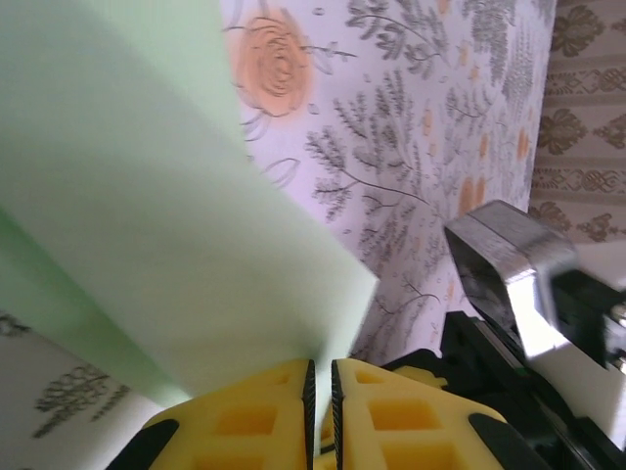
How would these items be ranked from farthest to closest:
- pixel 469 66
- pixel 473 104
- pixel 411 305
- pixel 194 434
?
pixel 473 104 > pixel 469 66 > pixel 411 305 > pixel 194 434

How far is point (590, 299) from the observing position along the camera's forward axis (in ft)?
0.34

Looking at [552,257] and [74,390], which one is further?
[552,257]

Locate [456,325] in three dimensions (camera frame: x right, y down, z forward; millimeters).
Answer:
(64, 41, 174)

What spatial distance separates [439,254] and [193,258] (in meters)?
0.20

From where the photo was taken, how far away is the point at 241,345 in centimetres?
9.3

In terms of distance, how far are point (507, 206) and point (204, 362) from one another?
10.9 cm

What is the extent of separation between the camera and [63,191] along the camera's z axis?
0.07 metres

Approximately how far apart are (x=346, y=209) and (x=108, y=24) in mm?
99

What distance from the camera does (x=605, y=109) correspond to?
1.742 feet

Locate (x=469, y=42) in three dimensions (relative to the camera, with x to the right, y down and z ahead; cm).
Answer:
(9.8, -12.3, 24.1)

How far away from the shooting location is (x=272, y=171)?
11.4 centimetres

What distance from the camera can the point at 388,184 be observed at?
178 mm

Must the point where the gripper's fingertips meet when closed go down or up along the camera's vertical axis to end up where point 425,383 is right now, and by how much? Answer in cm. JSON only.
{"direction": "down", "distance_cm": 2.4}

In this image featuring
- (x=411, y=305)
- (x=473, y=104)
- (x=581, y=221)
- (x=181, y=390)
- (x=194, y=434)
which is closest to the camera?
(x=194, y=434)

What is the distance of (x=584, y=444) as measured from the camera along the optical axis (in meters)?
0.12

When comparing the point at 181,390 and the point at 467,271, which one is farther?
the point at 467,271

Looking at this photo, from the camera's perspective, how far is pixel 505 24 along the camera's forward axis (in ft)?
1.02

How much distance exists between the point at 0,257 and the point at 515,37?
412 millimetres

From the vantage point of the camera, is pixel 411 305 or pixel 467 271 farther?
pixel 411 305

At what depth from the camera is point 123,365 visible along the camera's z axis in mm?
84

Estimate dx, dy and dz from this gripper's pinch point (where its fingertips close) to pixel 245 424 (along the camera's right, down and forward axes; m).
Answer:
(-0.015, 0.001, -0.023)

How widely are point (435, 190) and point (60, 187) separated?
0.667 feet

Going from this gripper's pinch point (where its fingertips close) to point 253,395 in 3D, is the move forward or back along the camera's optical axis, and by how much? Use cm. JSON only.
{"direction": "back", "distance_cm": 2.2}

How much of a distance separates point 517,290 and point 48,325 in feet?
0.38

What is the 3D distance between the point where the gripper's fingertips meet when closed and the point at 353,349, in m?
0.08

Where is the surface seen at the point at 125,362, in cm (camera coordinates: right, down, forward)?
(-4.2, 2.8, 8.4)
